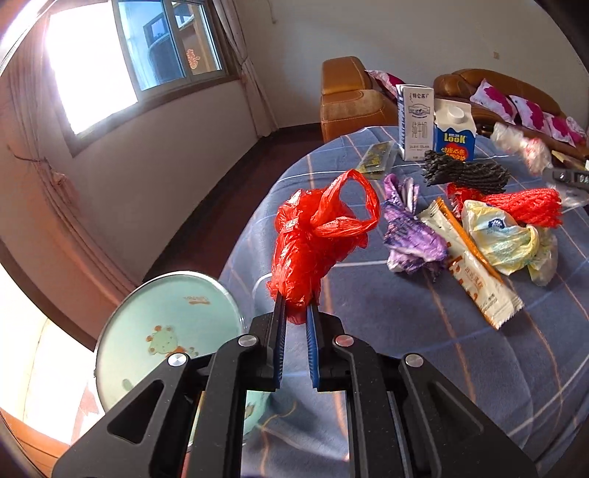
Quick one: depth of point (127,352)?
Point (127,352) sits 225 millimetres from the camera.
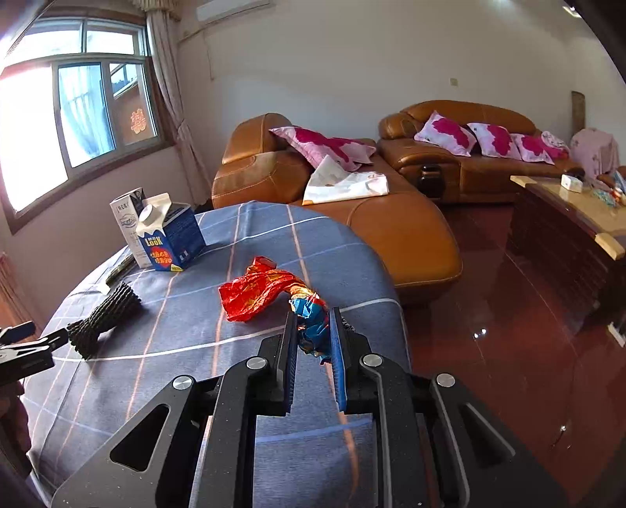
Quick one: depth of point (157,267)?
Point (157,267) sits 327 millimetres from the camera.
